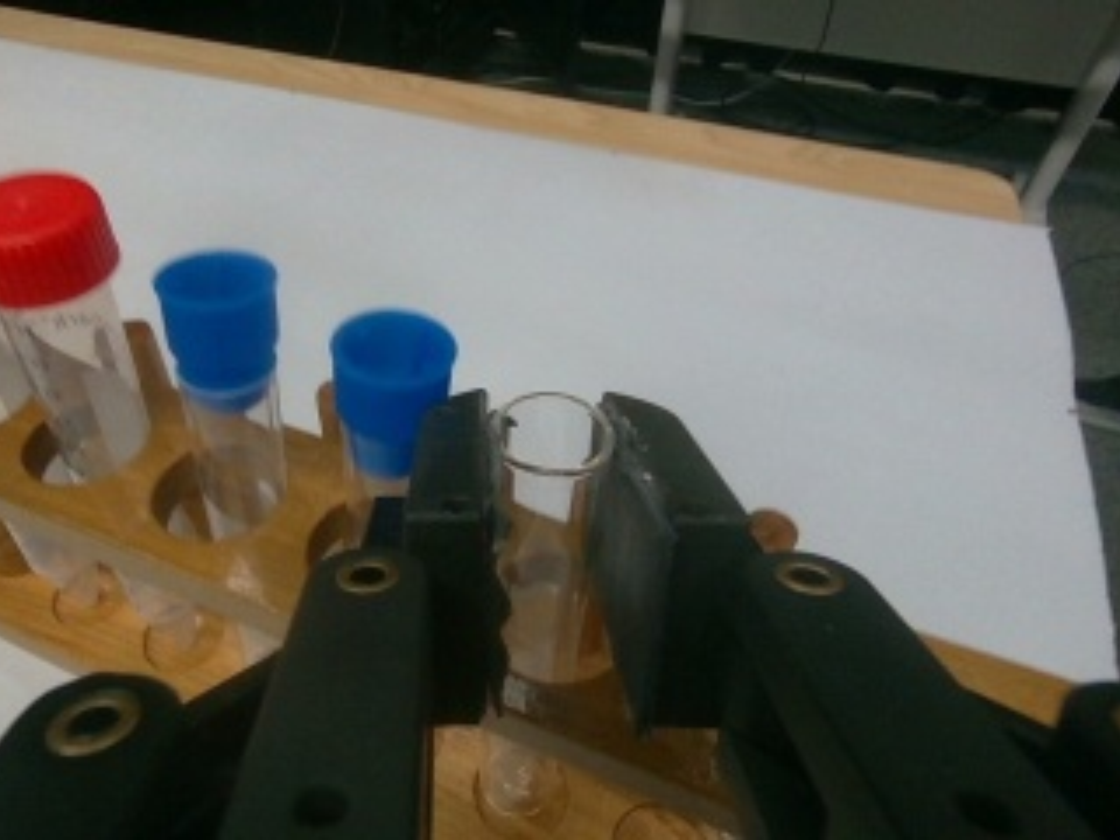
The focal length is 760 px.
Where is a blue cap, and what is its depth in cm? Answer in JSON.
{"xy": [215, 288], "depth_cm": 10.6}
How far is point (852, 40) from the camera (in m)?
1.450
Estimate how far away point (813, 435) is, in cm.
25.2
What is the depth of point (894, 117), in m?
1.769
